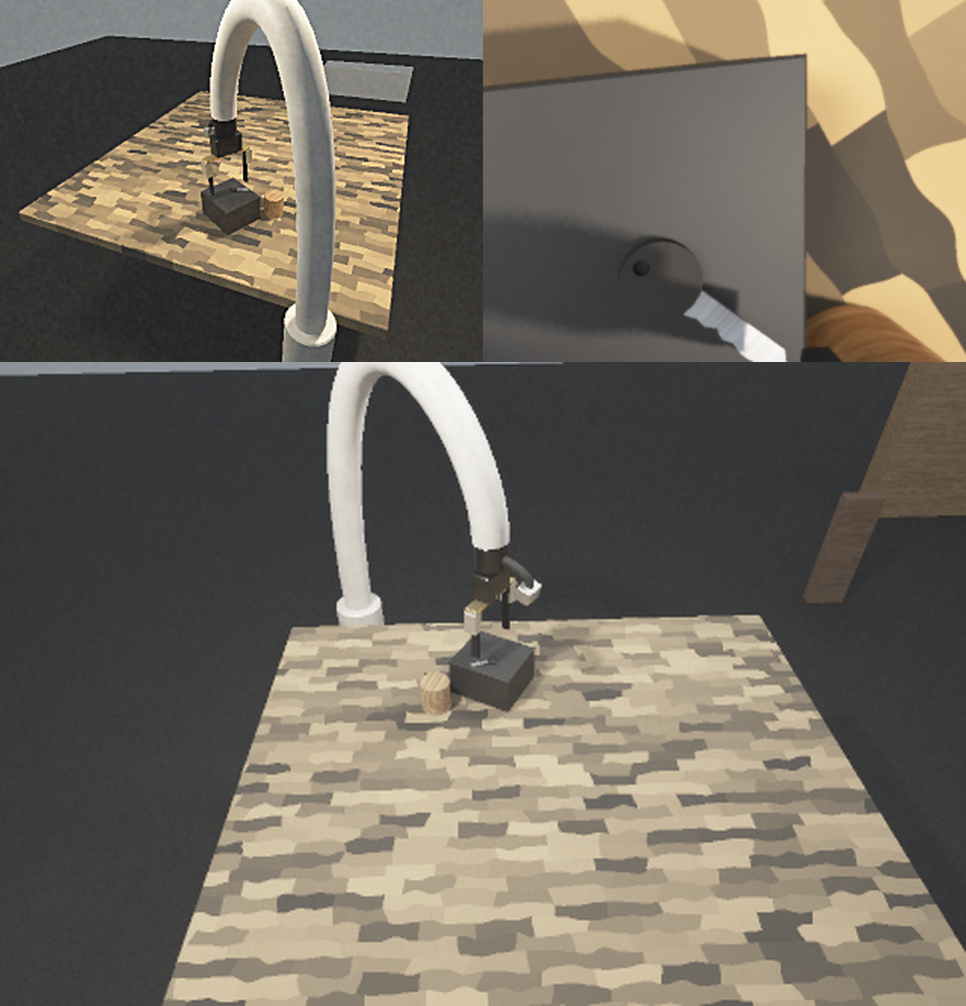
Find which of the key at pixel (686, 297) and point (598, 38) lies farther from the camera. point (598, 38)
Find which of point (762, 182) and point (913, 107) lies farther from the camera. point (913, 107)
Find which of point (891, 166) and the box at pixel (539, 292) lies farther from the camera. point (891, 166)
